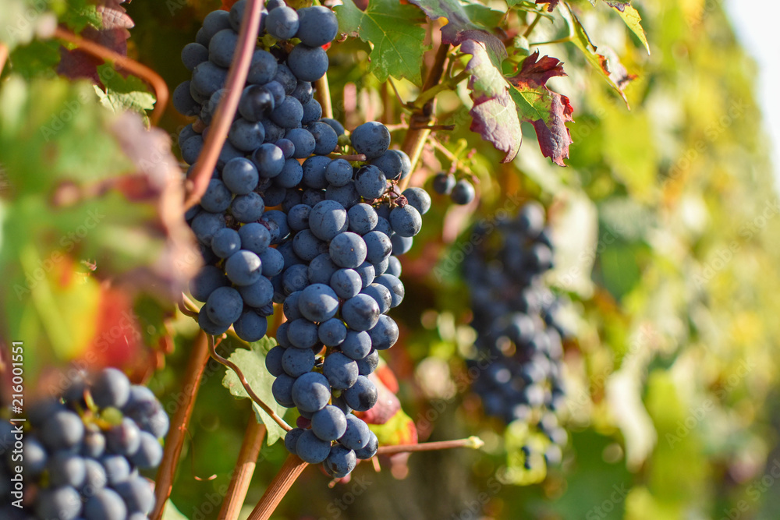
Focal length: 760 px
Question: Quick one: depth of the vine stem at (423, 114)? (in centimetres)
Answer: roughly 33.7 centimetres

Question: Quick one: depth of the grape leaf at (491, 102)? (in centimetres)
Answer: roughly 29.1 centimetres

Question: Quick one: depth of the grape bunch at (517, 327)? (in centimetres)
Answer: roughly 52.3 centimetres

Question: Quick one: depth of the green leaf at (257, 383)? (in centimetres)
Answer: roughly 31.2 centimetres

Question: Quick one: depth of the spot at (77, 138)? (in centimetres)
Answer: roughly 22.4 centimetres

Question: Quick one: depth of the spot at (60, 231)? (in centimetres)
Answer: roughly 22.0 centimetres

